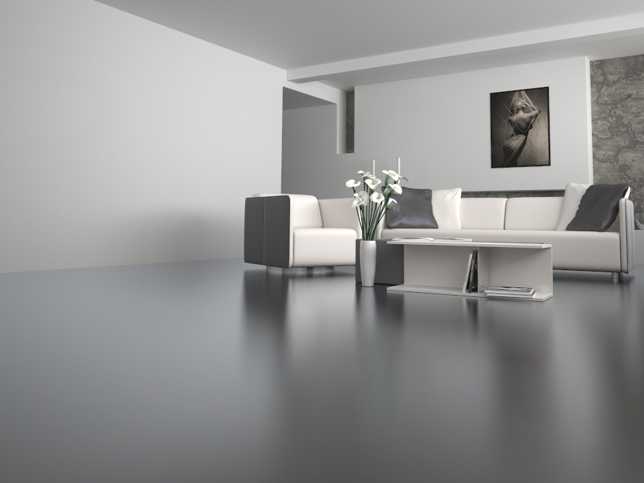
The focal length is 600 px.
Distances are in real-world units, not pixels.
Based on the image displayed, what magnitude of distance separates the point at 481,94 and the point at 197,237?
4.16 metres

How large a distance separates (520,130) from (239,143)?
3.58m

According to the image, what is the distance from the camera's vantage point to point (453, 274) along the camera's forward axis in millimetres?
4039

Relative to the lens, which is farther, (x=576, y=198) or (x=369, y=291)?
(x=576, y=198)

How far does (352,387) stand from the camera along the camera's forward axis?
164cm

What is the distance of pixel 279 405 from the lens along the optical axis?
1481 mm

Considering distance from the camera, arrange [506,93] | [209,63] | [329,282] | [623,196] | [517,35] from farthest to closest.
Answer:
[506,93] > [209,63] > [517,35] > [623,196] > [329,282]

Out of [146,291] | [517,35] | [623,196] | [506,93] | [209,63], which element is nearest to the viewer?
[146,291]

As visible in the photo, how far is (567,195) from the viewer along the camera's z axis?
18.6ft

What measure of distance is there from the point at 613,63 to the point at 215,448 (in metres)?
7.61

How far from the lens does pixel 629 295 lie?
3.82m

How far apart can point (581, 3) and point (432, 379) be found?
16.4 ft

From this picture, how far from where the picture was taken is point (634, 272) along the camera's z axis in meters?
5.71

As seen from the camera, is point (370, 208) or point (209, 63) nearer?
point (209, 63)

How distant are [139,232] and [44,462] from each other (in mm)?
5125

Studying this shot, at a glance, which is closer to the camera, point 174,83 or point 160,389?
point 160,389

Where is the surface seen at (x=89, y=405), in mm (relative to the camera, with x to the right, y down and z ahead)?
(-544, 380, 1461)

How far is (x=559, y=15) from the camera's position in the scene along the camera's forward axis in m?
5.75

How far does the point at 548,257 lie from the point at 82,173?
159 inches

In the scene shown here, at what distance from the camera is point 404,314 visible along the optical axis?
9.65ft

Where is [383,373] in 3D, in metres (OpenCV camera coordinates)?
(0.18, 0.38, 1.80)

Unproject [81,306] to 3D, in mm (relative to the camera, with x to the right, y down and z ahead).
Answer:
(-1202, 322, 3060)

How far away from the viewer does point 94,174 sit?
5568 mm
